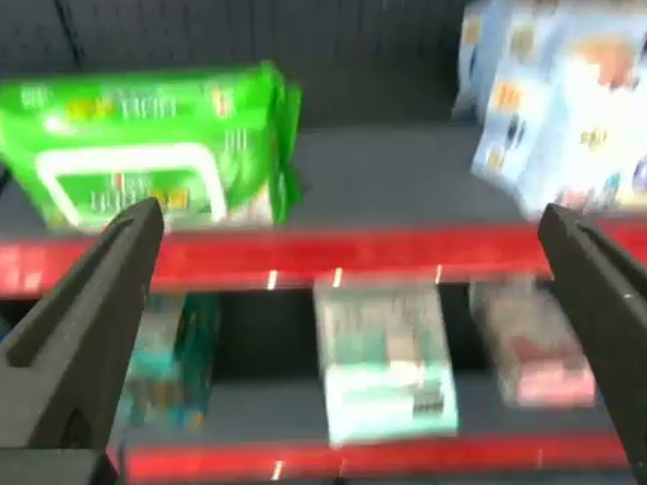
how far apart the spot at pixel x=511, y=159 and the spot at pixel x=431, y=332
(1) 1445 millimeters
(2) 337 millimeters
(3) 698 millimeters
(2)
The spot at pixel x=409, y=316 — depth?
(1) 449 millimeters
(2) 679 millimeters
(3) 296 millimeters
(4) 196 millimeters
(2)
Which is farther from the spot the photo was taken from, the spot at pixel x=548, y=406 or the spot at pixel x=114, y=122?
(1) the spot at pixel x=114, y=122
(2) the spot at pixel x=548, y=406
(2)
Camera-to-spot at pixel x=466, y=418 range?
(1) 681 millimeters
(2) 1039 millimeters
(1)
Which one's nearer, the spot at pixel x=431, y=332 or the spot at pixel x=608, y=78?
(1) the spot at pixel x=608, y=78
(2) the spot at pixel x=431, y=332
(1)
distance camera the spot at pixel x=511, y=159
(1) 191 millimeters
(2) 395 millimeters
(2)
